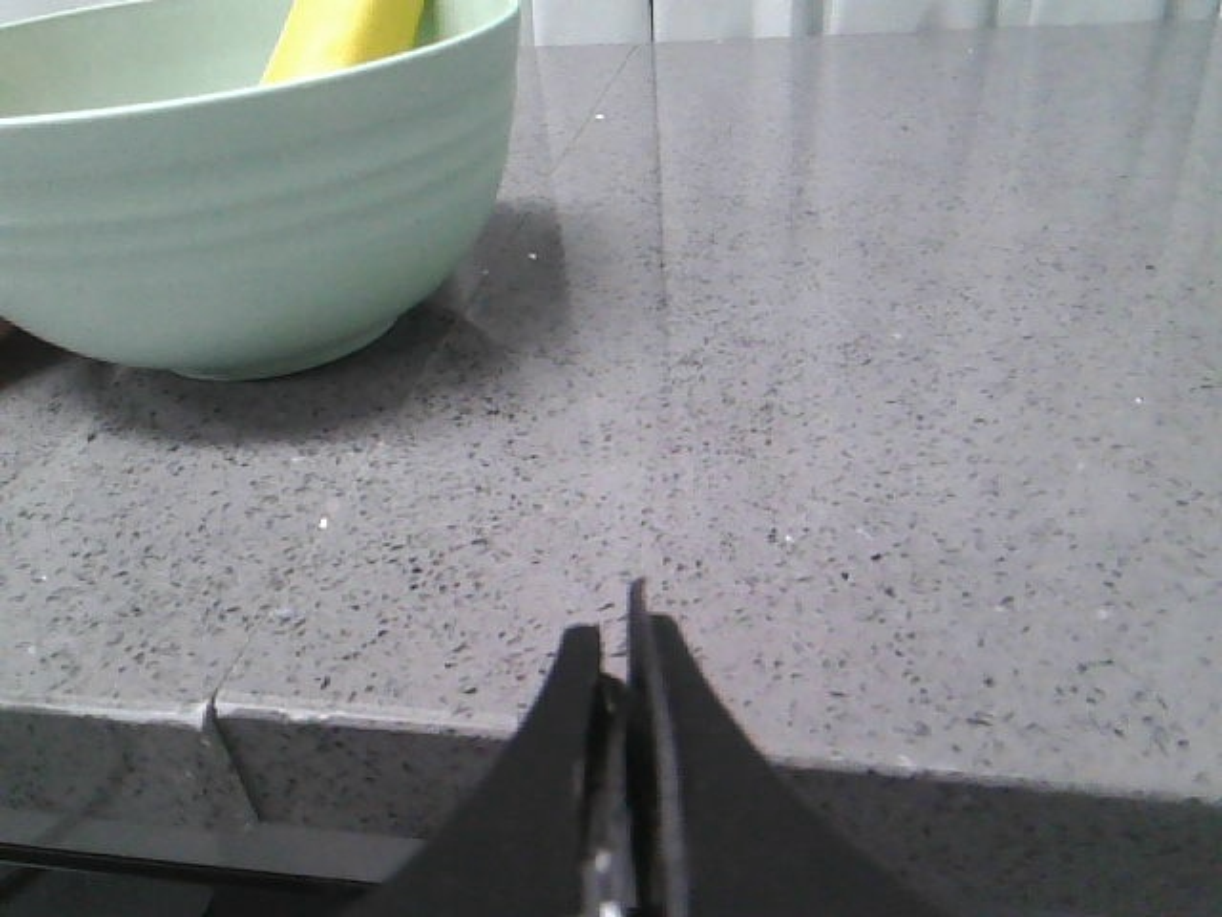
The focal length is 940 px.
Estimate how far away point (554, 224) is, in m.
0.407
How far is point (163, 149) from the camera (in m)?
0.215
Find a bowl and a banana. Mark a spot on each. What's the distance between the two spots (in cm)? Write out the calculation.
Bowl: at (210, 224), depth ≈ 23.2 cm
Banana: at (329, 37), depth ≈ 32.2 cm
Offset across the image ≈ 8.4 cm
Depth offset = 32.2 - 23.2 = 9.0 cm
Straight-line distance = sqrt(offset across the image^2 + depth offset^2) = sqrt(8.4^2 + 9.0^2) = 12.3 cm
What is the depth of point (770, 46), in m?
0.669
